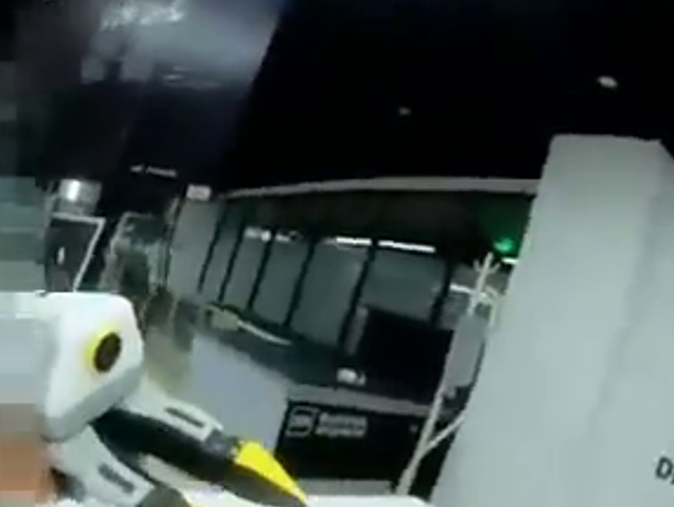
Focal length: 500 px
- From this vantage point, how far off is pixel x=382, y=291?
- ~4.21 m
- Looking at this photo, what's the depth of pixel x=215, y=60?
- ~0.56 m
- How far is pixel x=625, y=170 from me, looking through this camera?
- ~2.30 m
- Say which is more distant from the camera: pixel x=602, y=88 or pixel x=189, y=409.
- Pixel x=602, y=88
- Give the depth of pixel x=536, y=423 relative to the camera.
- ~2.21 m
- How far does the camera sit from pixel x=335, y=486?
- ~2.26 m
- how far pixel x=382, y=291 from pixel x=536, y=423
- ~2.14 m
